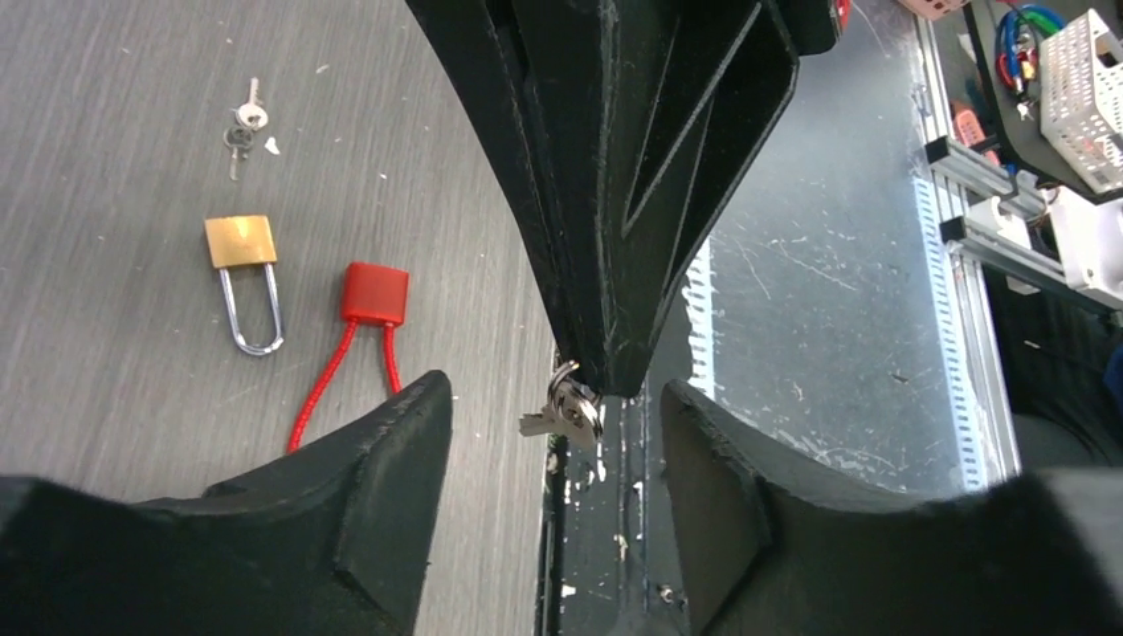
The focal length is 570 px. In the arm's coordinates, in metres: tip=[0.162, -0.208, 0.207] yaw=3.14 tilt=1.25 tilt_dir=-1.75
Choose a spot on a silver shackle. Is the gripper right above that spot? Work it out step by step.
Silver shackle: pixel (257, 350)
Going straight down, the gripper lands at: (551, 390)
Gap right in the image ≈ -0.075 m
Gap up in the image ≈ 0.050 m
Image right, in the arm's axes = (cos(yaw), sin(yaw)) = (cos(3.14), sin(3.14)) = (-1.000, 0.002)
Image up, in the arm's axes = (-sin(yaw), cos(yaw)) = (-0.002, -1.000)
Move = gap right × image right + gap up × image up = -0.075 × (-1.000, 0.002) + 0.050 × (-0.002, -1.000) = (0.075, -0.050) m
New position = tip + move = (0.162, -0.208) + (0.075, -0.050) = (0.237, -0.258) m
Distance to move = √(0.075² + (-0.050)²) = 0.090 m
Lined up (within 0.02 m)? 0.090 ≥ 0.02, so no
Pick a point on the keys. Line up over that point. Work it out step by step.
Keys: pixel (564, 410)
Going straight down, the gripper lands at: (551, 390)
Gap right in the image ≈ -0.009 m (measured parallel to the ground, though from here the point appears right of the landing spot)
Gap up in the image ≈ -0.010 m
Image right, in the arm's axes = (cos(yaw), sin(yaw)) = (cos(3.14), sin(3.14)) = (-1.000, 0.002)
Image up, in the arm's axes = (-sin(yaw), cos(yaw)) = (-0.002, -1.000)
Move = gap right × image right + gap up × image up = -0.009 × (-1.000, 0.002) + (-0.010) × (-0.002, -1.000) = (0.009, 0.010) m
New position = tip + move = (0.162, -0.208) + (0.009, 0.010) = (0.171, -0.198) m
Distance to move = √(0.009² + 0.010²) = 0.013 m
Already lined up (within 0.02 m)? 0.013 < 0.02, so yes
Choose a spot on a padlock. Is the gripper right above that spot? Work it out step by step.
Padlock: pixel (241, 241)
Going straight down, the gripper lands at: (551, 390)
Gap right in the image ≈ -0.091 m
Gap up in the image ≈ 0.103 m
Image right, in the arm's axes = (cos(yaw), sin(yaw)) = (cos(3.14), sin(3.14)) = (-1.000, 0.002)
Image up, in the arm's axes = (-sin(yaw), cos(yaw)) = (-0.002, -1.000)
Move = gap right × image right + gap up × image up = -0.091 × (-1.000, 0.002) + 0.103 × (-0.002, -1.000) = (0.091, -0.103) m
New position = tip + move = (0.162, -0.208) + (0.091, -0.103) = (0.253, -0.311) m
Distance to move = √(0.091² + (-0.103)²) = 0.137 m
Lined up (within 0.02 m)? 0.137 ≥ 0.02, so no
